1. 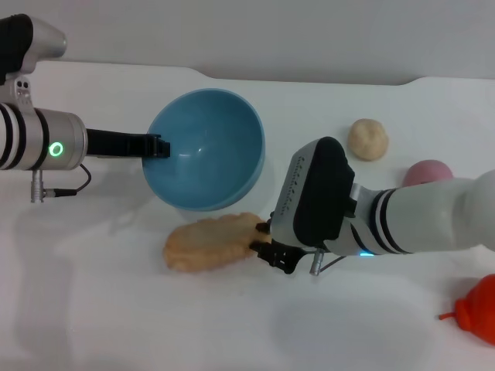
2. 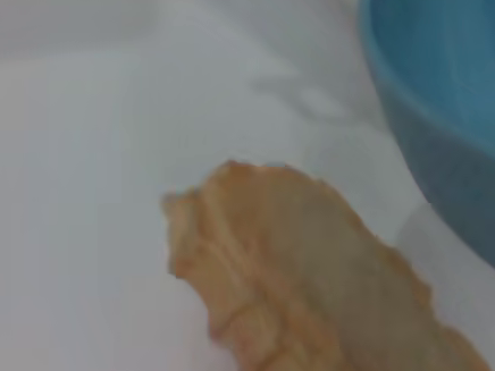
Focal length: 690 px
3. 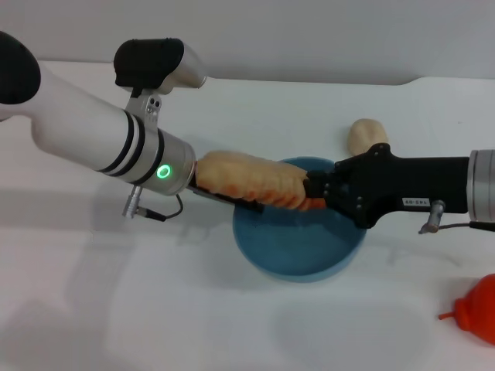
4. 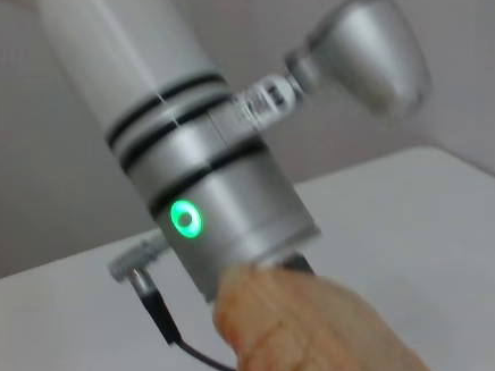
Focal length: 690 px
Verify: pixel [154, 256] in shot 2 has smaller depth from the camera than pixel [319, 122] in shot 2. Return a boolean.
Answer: true
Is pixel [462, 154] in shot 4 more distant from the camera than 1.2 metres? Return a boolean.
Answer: false
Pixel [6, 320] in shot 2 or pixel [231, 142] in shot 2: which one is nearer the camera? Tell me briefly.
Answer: Looks like pixel [6, 320] in shot 2.
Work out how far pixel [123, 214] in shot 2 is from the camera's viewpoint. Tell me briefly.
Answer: Close to 0.261 metres.
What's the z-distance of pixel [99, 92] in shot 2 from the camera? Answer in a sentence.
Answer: That's 0.297 metres.
